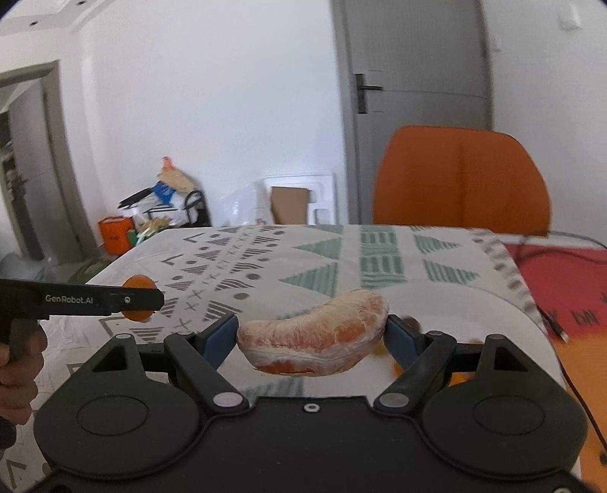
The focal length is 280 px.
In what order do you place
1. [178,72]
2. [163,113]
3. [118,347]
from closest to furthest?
[118,347], [178,72], [163,113]

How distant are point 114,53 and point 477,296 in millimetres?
2714

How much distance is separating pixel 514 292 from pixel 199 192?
1967mm

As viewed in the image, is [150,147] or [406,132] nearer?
[406,132]

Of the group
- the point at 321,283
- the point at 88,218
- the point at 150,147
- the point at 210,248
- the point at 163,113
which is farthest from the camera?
the point at 88,218

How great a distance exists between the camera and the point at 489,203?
0.623m

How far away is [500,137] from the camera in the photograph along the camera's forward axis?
594mm

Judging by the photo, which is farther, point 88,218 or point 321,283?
point 88,218

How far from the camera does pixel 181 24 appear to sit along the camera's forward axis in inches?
51.91

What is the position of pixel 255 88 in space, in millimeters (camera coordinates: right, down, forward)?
(-342, -985, 1504)

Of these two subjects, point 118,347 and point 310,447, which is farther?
point 118,347

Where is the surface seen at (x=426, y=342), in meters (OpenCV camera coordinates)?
(0.043, 0.034, 0.097)

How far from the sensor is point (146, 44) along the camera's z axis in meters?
1.407

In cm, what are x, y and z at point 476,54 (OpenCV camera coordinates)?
(93.6, -111.4, 111.6)

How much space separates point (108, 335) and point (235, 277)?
0.197 m

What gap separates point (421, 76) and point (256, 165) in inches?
45.41

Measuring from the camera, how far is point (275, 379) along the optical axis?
229 millimetres

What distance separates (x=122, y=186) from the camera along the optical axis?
2040mm

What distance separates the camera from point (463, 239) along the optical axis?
0.409 m

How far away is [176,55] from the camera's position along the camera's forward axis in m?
1.442

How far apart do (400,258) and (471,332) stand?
0.558 feet

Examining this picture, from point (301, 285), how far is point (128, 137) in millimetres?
2283

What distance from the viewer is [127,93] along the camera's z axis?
5.326 feet
